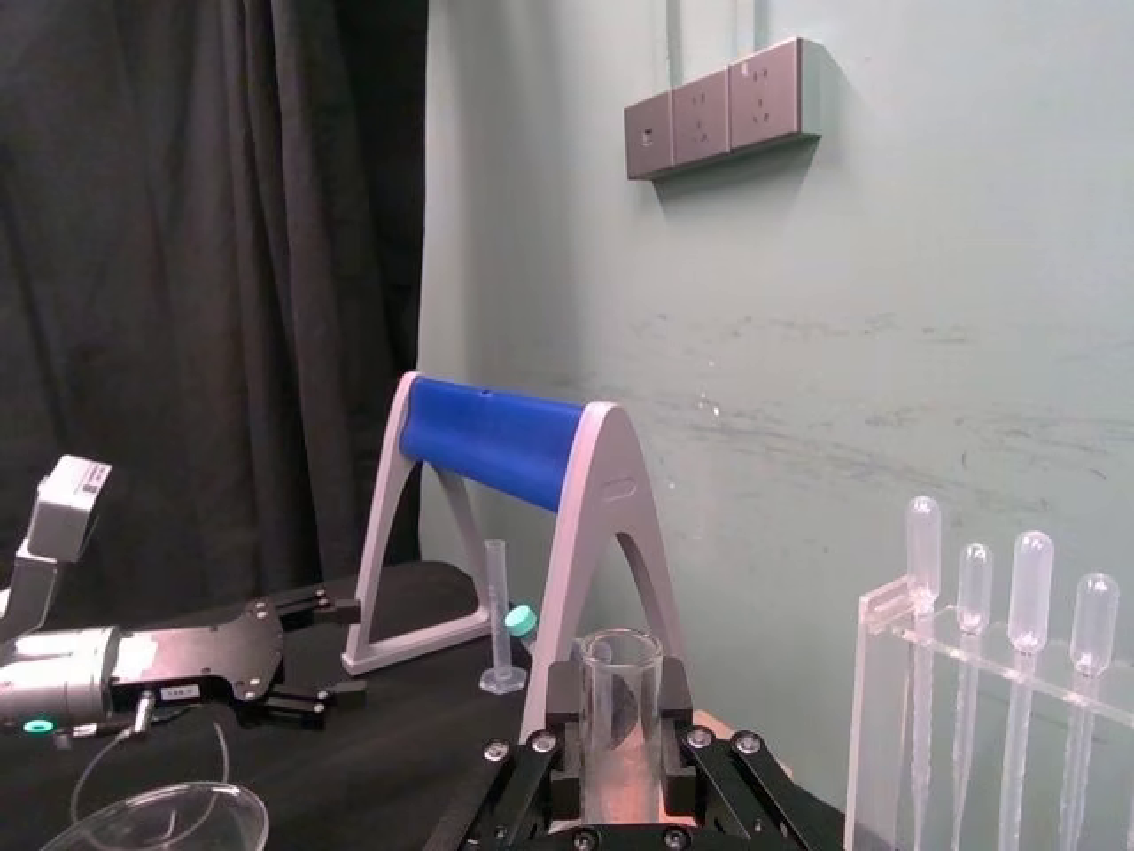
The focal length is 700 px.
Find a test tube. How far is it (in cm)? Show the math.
Location: (502, 678)
Edges: (503, 541), (503, 694)
Span in the image = 694 - 541 = 153 px
True span: about 13.5 cm
Depth = focal length * true span / span in the image = 700 * 13.5 / 153 = 61.8 cm
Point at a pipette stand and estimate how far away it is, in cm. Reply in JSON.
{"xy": [569, 460], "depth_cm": 42.5}
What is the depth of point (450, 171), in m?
1.317
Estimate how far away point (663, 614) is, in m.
0.468
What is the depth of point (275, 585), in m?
1.090
